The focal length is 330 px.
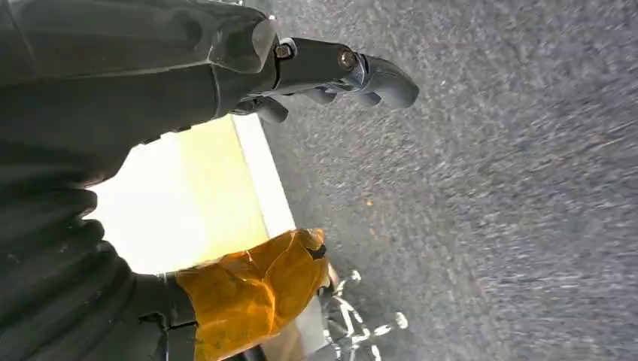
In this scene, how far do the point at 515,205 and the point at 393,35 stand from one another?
1.455ft

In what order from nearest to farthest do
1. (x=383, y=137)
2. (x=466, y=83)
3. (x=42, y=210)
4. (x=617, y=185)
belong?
(x=42, y=210)
(x=617, y=185)
(x=466, y=83)
(x=383, y=137)

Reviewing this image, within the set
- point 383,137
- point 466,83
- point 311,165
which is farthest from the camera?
point 311,165

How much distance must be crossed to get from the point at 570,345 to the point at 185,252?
1229 mm

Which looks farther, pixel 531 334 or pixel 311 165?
pixel 311 165

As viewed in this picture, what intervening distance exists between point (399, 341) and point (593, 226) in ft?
2.10

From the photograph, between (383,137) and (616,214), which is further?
(383,137)

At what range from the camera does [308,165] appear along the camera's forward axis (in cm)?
119.0

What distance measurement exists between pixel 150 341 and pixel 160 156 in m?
1.21

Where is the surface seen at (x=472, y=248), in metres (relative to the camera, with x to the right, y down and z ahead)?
(0.304, 0.131, 0.678)

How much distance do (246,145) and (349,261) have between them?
29.26 inches

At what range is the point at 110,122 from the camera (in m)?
0.21

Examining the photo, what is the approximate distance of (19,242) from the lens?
186mm

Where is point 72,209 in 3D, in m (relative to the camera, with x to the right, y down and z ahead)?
(-0.167, 0.015, 0.211)

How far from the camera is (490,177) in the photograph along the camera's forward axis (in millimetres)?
604

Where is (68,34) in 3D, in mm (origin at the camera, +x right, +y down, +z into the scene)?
(-143, -84, 178)

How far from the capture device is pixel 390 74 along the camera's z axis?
34.4 centimetres

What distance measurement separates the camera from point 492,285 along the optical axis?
65.5cm

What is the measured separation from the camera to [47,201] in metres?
0.20

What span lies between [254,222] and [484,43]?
113.5 centimetres

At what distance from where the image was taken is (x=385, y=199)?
874 millimetres

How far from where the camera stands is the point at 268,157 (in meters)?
1.45

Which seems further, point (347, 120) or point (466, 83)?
point (347, 120)
